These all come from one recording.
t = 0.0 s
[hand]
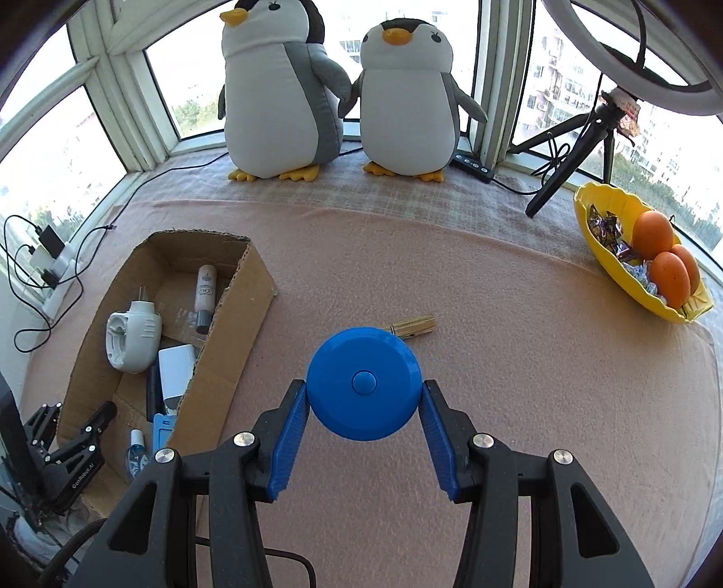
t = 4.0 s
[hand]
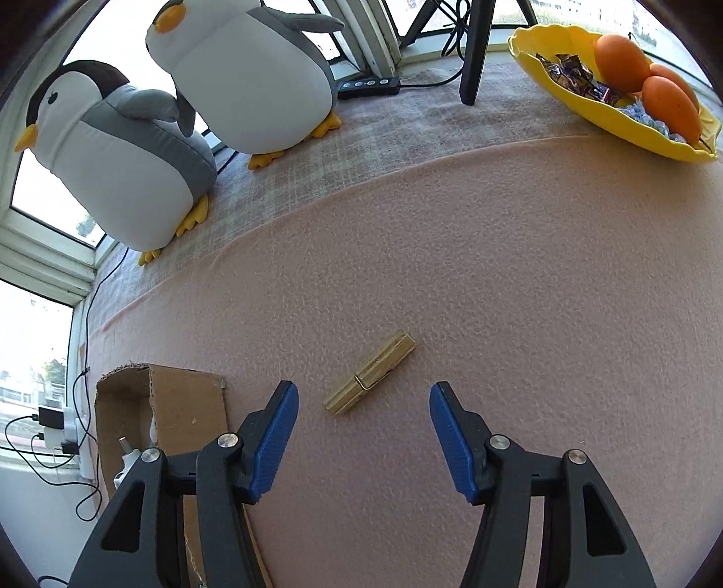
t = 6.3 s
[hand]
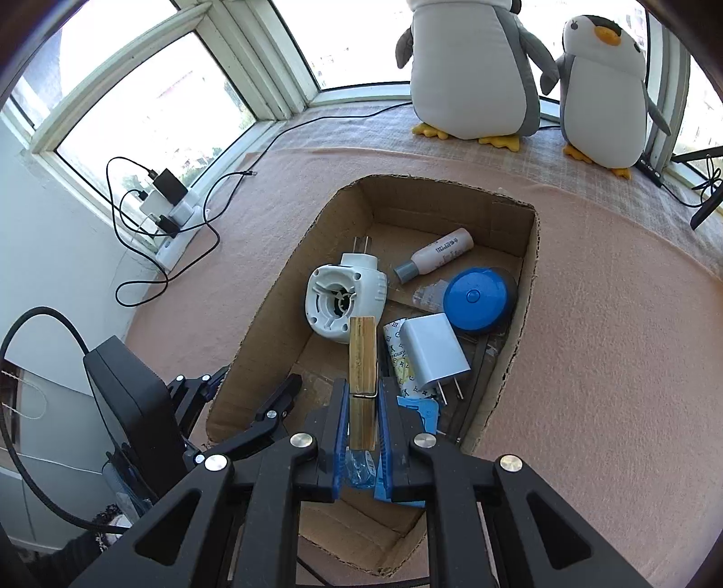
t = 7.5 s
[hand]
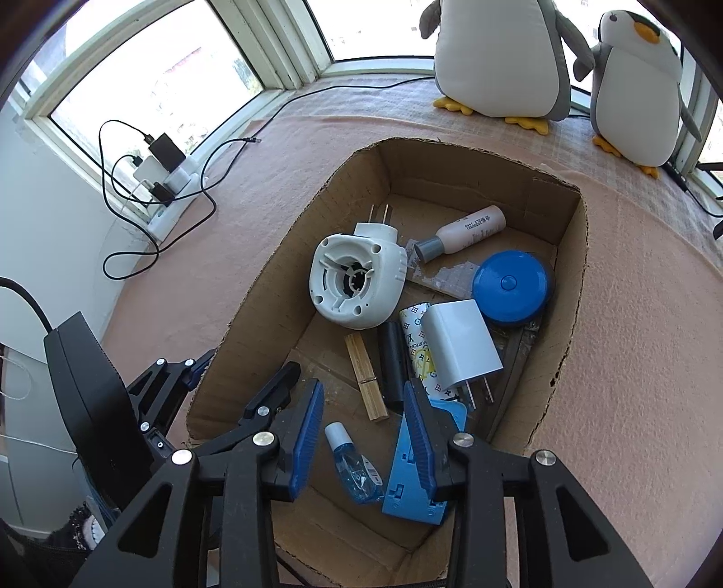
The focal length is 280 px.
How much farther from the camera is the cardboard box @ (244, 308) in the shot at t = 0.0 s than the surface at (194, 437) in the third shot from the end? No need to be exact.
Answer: 6cm
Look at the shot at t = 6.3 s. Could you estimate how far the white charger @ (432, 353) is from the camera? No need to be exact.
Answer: 18cm
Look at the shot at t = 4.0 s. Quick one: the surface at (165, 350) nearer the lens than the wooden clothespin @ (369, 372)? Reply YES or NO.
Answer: NO
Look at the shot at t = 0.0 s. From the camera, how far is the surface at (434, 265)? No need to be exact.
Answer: 25cm
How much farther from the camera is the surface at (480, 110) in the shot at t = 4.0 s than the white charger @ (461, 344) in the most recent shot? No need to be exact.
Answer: 3cm
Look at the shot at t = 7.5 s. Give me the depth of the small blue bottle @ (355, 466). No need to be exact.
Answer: 14cm
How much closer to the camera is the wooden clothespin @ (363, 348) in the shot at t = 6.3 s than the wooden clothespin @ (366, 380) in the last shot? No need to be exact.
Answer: 5cm
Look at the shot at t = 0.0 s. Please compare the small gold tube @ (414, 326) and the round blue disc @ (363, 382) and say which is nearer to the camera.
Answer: the round blue disc
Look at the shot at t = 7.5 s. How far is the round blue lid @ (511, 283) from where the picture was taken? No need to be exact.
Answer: 15cm
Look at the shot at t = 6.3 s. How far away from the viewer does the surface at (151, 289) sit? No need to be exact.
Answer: 38cm
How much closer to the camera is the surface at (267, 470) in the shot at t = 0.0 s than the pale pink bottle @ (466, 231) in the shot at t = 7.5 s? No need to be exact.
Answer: 11cm
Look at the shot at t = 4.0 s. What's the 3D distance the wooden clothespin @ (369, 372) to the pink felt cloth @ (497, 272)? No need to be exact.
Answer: 9cm
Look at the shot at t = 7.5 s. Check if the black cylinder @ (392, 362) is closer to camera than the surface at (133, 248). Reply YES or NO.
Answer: YES
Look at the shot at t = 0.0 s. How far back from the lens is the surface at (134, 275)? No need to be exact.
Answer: 23cm
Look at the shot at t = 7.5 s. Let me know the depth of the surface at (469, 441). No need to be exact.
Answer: 7cm
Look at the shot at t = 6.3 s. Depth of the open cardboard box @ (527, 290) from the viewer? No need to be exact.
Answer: 15cm
